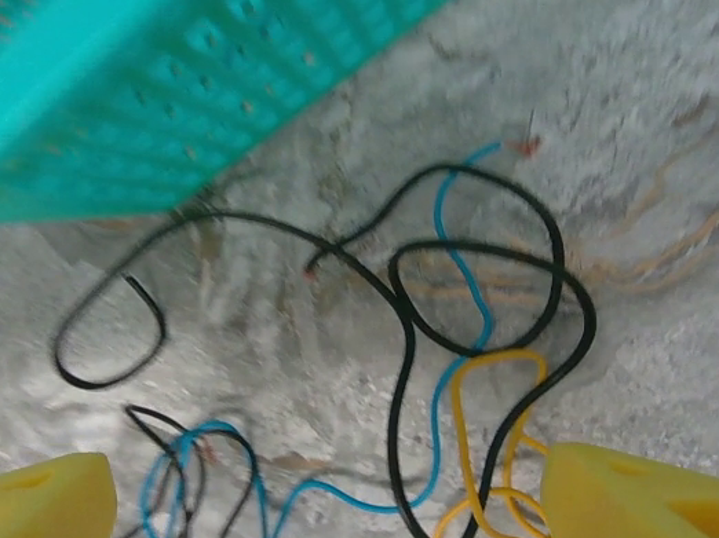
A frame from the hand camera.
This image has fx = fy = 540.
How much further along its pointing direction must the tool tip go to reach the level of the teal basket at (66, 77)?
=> 1.5cm.
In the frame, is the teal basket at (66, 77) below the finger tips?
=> No.
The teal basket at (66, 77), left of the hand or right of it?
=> Left.
